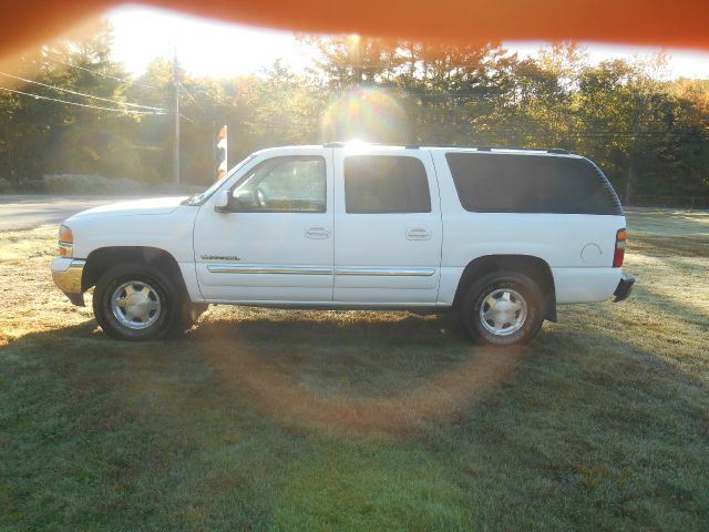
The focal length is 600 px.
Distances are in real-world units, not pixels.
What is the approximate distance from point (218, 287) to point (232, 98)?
5028cm

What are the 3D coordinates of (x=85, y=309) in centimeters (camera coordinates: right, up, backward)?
(-317, -52, -709)

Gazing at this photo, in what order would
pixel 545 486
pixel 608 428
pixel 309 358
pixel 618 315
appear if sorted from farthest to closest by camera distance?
pixel 618 315 > pixel 309 358 > pixel 608 428 > pixel 545 486

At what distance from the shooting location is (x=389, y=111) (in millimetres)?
44875

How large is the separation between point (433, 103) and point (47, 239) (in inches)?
1442

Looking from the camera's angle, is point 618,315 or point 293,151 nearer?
point 293,151

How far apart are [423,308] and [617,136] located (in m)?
50.5

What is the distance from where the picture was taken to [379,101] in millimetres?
45031

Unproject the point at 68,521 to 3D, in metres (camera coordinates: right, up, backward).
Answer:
(-1.36, -1.21, -2.84)

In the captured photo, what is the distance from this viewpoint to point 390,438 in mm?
3850

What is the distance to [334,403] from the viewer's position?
14.5 feet

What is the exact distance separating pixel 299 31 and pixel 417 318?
464 cm

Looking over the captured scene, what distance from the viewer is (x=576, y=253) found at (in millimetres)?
5938

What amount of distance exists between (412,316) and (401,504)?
446 centimetres

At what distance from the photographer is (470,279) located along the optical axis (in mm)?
6027

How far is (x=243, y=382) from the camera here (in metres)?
4.79

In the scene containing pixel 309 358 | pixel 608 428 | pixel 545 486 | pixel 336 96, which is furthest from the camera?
pixel 336 96

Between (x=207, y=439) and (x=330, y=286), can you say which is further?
(x=330, y=286)

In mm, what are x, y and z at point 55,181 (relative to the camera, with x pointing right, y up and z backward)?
(-17967, 5100, -36125)

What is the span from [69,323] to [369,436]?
4143 mm

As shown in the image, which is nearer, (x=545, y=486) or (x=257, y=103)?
(x=545, y=486)

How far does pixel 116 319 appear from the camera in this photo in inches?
232

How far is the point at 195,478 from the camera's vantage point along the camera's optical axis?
10.7 feet
